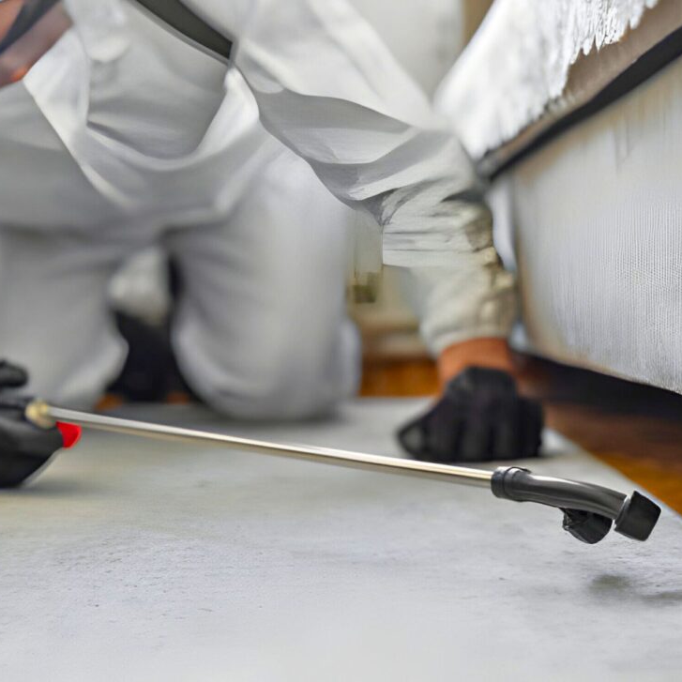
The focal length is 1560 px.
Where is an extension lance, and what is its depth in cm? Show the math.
Position in the image: (503, 480)
Edge pixels: (25, 409), (656, 517)
Apparent size = sqrt((656 - 25)^2 + (517 - 409)^2) = 640 px
Real size ≈ 30.8 cm
Depth = focal length * real size / apparent size = 1560 * 30.8 / 640 = 75.1 cm
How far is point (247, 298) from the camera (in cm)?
125.3
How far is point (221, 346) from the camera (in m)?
1.282
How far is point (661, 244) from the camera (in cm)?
78.6
